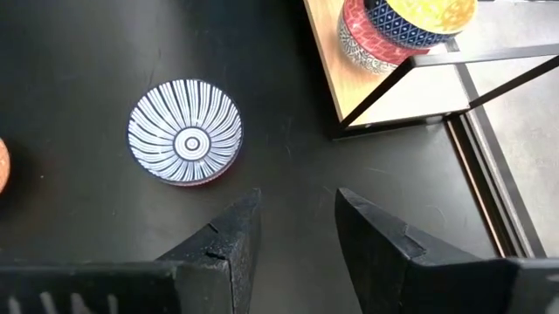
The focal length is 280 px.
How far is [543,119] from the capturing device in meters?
1.657

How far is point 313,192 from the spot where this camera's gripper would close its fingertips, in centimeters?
25.9

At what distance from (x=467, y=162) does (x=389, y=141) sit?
0.130m

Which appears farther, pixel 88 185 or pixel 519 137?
pixel 519 137

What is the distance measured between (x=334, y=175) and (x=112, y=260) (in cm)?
27.7

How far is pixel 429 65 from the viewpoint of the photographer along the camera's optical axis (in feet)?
0.740

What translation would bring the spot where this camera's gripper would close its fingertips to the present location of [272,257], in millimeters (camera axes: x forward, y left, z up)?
(221, 15, -99)

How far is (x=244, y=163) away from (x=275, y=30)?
215 mm

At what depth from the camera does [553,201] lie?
1496 mm

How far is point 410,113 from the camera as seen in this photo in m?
0.377

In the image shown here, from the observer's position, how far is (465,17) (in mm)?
276

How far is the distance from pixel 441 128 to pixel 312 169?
22.4 centimetres

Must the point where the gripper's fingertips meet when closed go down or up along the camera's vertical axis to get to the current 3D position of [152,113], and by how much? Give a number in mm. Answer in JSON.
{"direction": "up", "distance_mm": 66}

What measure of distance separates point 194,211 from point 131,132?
4.36 inches

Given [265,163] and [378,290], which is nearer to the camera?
[378,290]

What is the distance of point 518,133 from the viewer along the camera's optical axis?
1.589 meters

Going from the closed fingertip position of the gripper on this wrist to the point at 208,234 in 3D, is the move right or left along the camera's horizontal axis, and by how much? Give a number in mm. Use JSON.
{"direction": "left", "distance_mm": 27}

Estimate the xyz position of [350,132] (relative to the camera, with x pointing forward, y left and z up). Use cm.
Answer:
(38.3, -10.0, 3.3)

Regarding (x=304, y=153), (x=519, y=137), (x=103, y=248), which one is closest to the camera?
(x=103, y=248)

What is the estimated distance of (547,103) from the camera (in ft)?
5.586

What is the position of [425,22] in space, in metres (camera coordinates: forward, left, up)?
(0.270, -0.144, 0.130)

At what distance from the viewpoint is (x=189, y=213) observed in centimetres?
32.7

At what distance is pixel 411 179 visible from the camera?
1.304 feet

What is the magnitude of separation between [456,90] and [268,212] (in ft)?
1.058

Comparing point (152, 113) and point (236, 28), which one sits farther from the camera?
point (236, 28)

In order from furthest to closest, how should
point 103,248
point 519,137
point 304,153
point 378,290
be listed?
1. point 519,137
2. point 304,153
3. point 103,248
4. point 378,290

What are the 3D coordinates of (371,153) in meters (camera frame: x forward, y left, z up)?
(0.397, -0.133, 0.005)
